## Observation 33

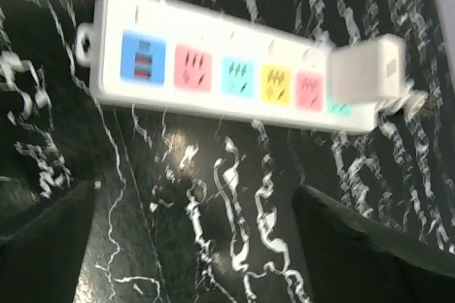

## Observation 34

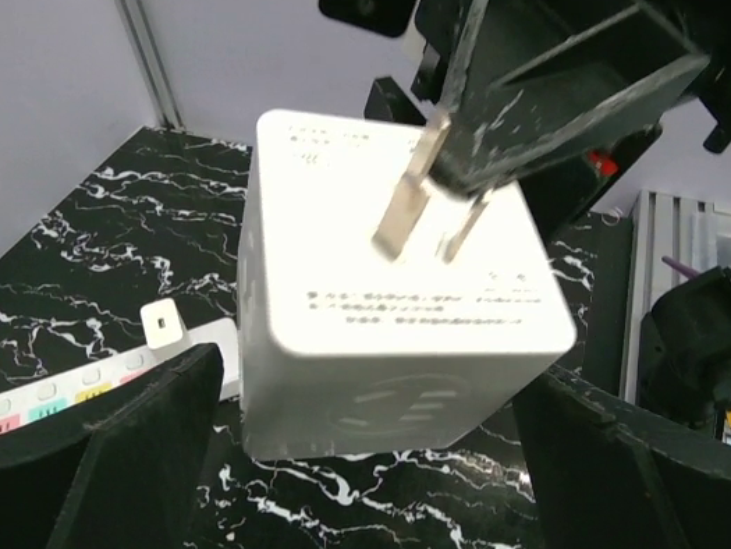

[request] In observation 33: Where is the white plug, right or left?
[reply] Right.
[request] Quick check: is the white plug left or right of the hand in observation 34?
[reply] Left.
